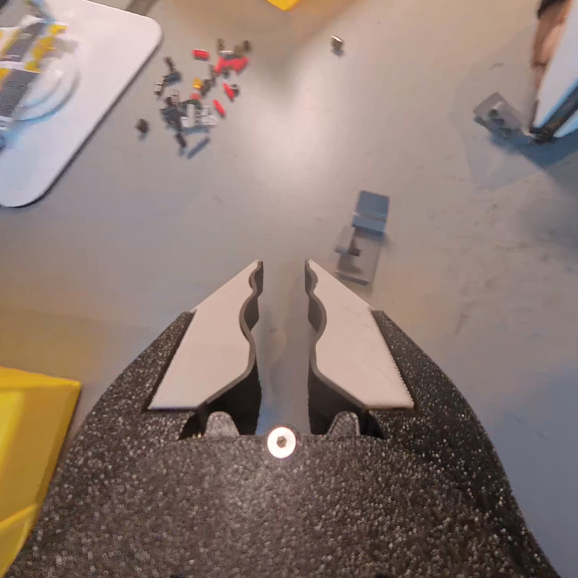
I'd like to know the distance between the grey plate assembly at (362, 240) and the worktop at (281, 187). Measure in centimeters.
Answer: 7 centimeters or so.
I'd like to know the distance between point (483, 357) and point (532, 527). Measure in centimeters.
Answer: 8 centimeters or so.
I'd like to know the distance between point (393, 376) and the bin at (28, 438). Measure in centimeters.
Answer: 17 centimeters or so.
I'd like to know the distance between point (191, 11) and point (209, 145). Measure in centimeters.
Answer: 17 centimeters or so.
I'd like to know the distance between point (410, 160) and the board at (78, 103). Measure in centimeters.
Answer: 30 centimeters or so.
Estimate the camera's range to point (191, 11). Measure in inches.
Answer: 10 inches.
